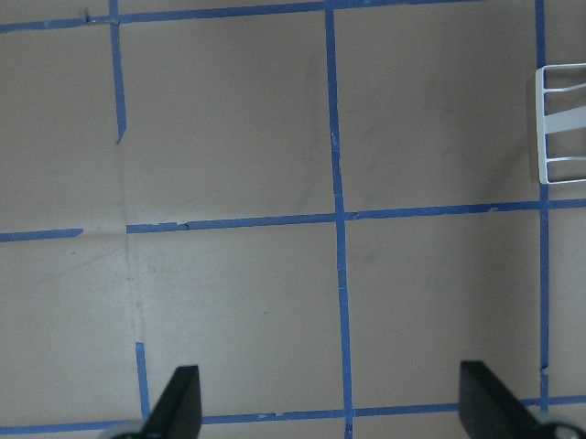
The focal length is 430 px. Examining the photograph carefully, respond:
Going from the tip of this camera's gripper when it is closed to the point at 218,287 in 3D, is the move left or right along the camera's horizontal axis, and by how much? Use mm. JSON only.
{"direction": "left", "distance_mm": 103}

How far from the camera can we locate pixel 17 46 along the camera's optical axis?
0.476m

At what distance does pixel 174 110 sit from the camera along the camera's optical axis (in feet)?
1.591

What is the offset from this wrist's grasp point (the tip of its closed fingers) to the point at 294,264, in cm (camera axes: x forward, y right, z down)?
(34.4, -1.2, -0.6)

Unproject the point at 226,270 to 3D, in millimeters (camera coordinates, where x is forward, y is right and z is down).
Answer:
(505, -80, 58)

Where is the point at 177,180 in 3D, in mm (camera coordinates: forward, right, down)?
(494, -136, -47)

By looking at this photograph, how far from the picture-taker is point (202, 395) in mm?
520

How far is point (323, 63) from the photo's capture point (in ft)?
1.573

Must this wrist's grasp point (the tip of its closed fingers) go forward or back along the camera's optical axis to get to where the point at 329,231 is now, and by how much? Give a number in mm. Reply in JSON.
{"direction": "forward", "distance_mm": 340}

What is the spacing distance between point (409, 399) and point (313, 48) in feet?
1.422

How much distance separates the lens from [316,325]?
0.513 m

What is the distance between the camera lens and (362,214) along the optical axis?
499 millimetres

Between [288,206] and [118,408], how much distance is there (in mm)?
326

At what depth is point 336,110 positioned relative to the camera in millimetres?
485

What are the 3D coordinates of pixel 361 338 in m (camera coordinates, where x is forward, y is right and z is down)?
(0.514, 0.081, 0.142)

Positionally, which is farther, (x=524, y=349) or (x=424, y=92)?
(x=524, y=349)

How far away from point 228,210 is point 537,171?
362 millimetres

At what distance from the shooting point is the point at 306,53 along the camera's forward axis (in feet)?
1.568

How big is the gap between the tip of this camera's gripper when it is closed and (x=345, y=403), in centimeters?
40.2

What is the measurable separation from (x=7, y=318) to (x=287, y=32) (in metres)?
0.473

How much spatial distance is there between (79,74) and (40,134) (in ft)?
0.272

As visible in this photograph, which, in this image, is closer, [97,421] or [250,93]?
[250,93]

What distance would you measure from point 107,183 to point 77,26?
177 millimetres

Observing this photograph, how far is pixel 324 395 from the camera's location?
52.2 cm
